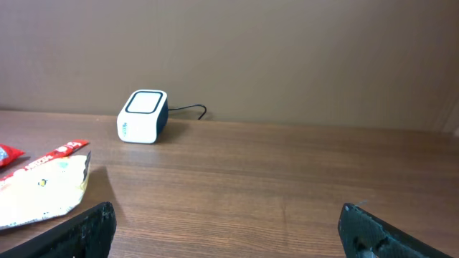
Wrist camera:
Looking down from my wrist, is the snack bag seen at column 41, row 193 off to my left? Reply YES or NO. YES
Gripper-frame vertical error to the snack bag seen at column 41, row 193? down: 5.4 inches
